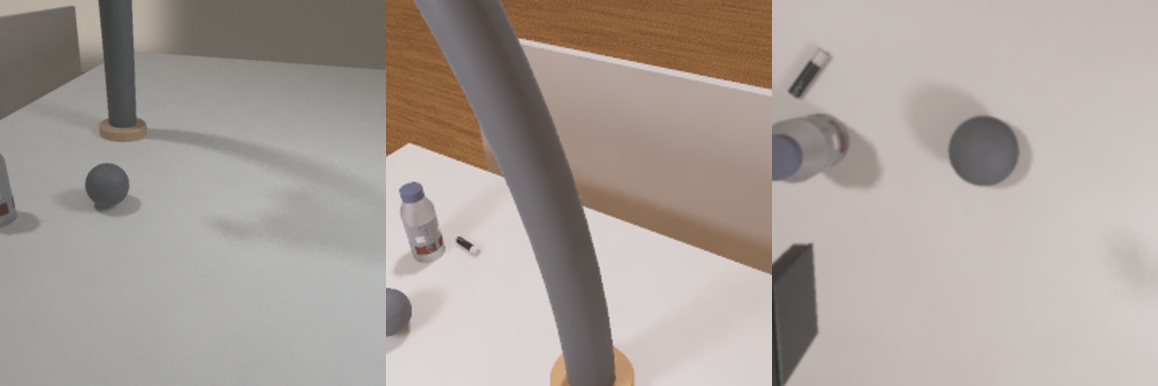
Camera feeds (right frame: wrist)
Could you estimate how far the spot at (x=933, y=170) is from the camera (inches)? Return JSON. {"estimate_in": 19.1}
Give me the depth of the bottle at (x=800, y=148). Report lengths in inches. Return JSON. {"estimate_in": 15.1}
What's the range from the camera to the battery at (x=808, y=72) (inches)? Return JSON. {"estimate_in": 18.2}
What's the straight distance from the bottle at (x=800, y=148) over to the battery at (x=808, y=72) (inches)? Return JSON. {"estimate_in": 4.1}
